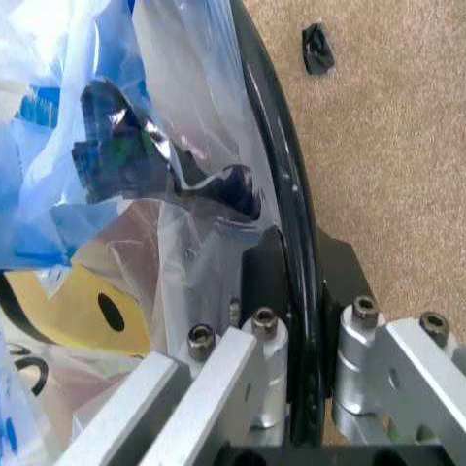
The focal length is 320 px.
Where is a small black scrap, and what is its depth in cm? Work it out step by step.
Pixel: (316, 47)
Edge pixels: (303, 54), (329, 45)
Size in the image = √((329 − 303)² + (54 − 45)²) = 28 px
Real size ≈ 3.4 cm
Distance from the camera = focal length × real size ÷ size in the image = 320 × 3.4 ÷ 28 = 38.9 cm
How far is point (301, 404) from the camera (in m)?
0.100
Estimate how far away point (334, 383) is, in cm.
10.0
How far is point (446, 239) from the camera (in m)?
0.343
